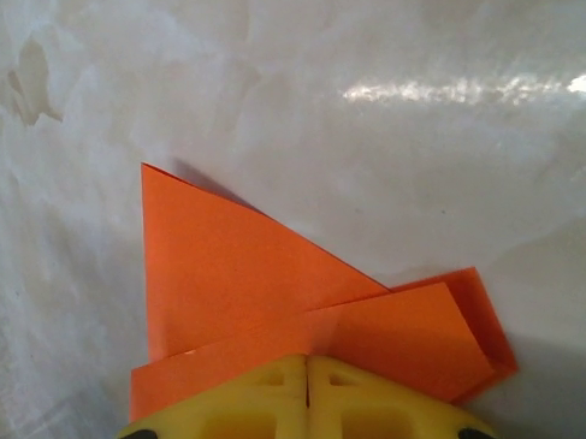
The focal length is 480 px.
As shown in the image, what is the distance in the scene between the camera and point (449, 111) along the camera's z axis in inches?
2.45

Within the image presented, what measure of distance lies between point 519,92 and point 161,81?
78 mm

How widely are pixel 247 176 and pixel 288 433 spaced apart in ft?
0.16

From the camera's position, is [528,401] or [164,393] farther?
[164,393]

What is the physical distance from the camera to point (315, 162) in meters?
0.08

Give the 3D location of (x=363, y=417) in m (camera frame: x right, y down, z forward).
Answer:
(0.011, 0.030, 0.073)

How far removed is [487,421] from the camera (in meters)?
0.07

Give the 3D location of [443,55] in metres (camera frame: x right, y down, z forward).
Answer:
(0.020, -0.022, 0.061)

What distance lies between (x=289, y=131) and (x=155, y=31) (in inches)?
1.75

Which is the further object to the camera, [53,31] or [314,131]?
[53,31]

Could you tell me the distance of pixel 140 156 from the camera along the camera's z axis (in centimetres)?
12.2

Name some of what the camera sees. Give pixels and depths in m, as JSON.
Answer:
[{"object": "paper", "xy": [241, 267], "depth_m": 0.100}]

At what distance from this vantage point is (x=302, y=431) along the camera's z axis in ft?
0.21

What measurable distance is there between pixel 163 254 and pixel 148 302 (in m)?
0.02

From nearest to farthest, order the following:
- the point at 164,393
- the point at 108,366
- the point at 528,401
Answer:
the point at 528,401 < the point at 164,393 < the point at 108,366

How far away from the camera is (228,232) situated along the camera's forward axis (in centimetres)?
10.1

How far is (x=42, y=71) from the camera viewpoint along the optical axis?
152mm

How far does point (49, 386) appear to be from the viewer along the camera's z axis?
24.2cm
